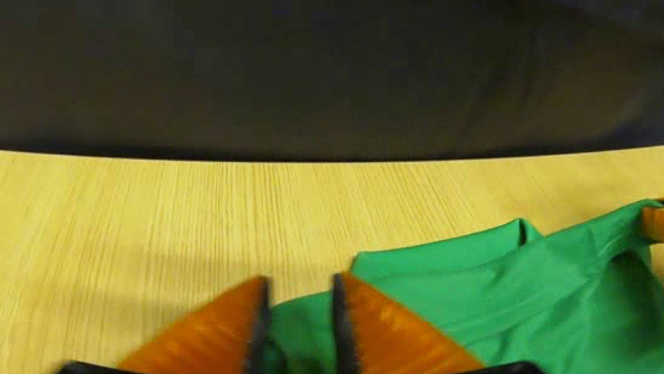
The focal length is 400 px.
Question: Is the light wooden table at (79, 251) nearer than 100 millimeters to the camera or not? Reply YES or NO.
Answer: NO.

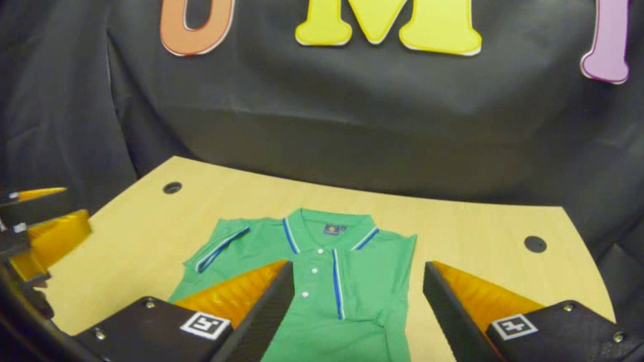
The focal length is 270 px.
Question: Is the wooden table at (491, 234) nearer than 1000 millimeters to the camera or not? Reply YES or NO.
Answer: YES.

